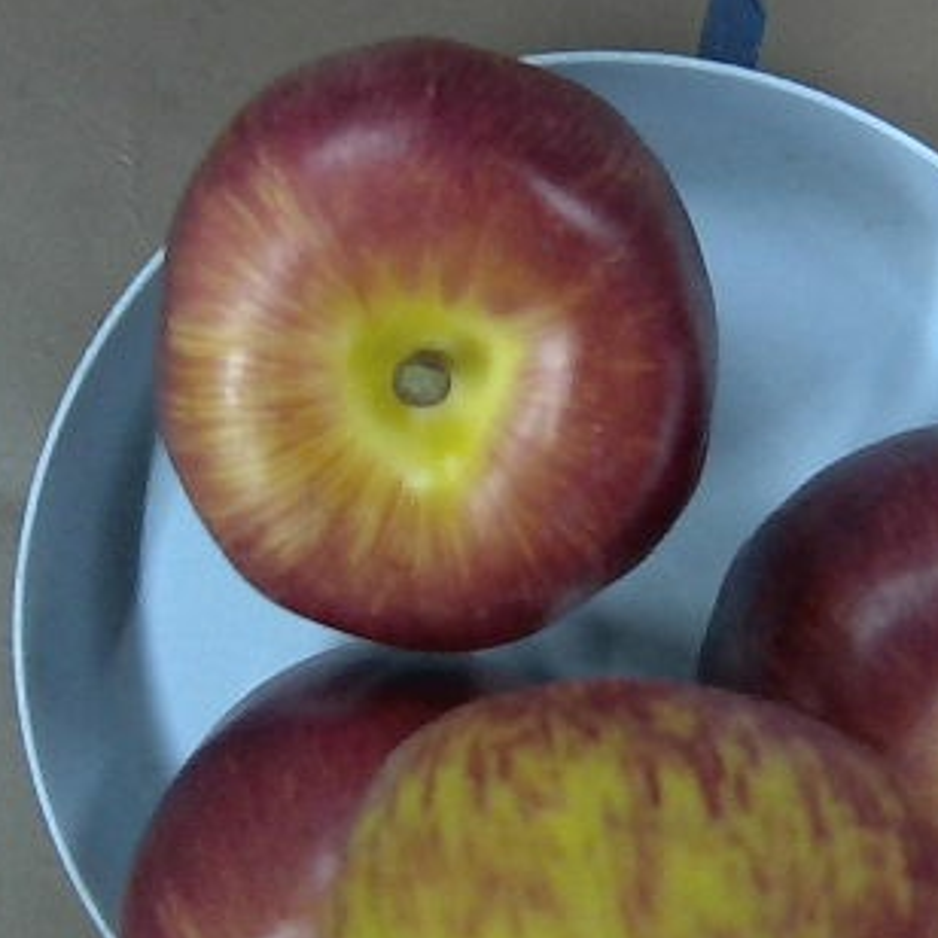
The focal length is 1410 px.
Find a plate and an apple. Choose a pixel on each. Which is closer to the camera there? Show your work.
Plate: pixel (890, 303), depth ≈ 22.4 cm
Apple: pixel (437, 360), depth ≈ 16.1 cm
Compare the depths: 16.1 < 22.4
Closer to the camera: apple
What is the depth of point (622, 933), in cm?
10.6
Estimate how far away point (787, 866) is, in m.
0.11
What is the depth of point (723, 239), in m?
0.23
